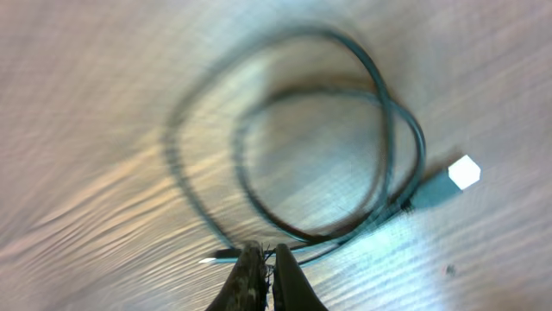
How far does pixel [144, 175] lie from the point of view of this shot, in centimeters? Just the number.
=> 19
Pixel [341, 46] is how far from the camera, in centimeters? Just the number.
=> 15
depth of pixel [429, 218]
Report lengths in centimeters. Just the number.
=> 18
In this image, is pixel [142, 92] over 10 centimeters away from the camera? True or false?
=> True
